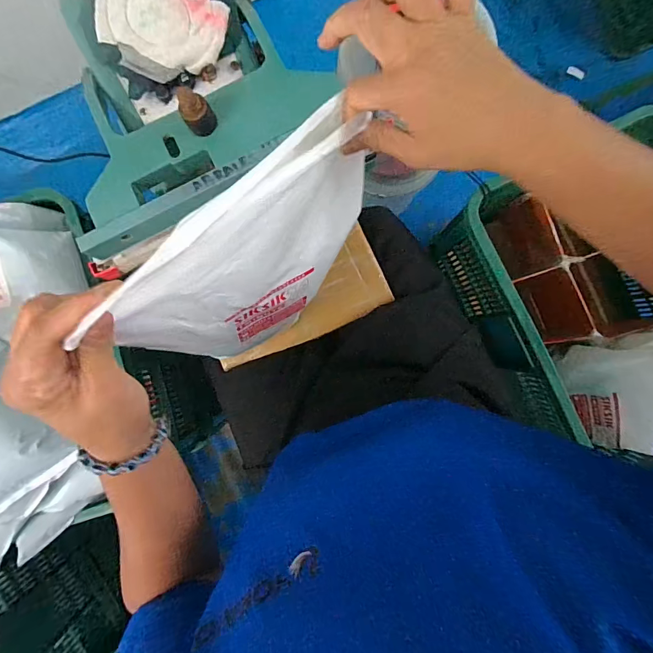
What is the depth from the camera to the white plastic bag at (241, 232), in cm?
31.8
